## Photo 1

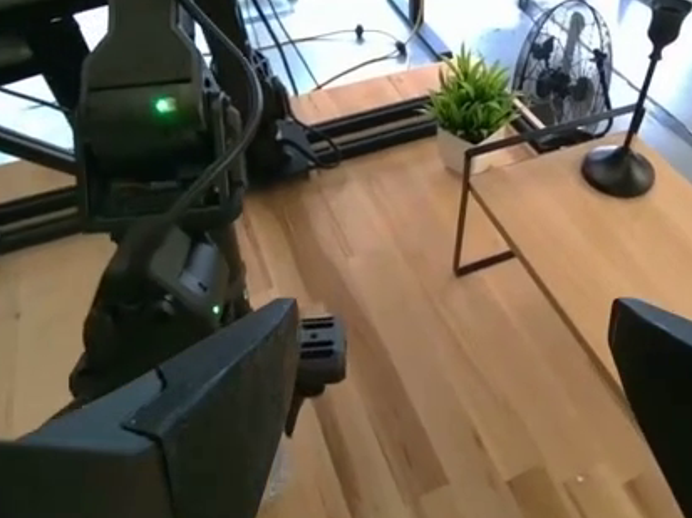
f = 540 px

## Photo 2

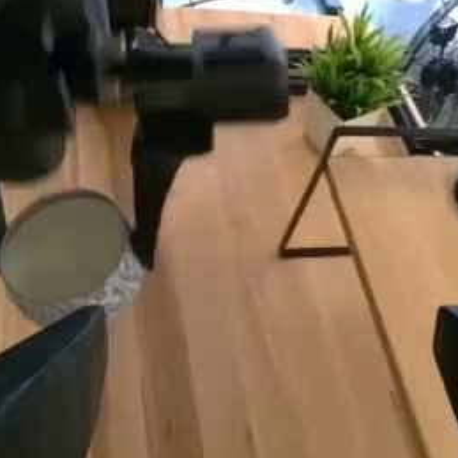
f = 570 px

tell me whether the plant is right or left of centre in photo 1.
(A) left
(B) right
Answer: (B) right
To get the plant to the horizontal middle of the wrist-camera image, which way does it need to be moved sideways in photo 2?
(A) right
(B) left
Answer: (B) left
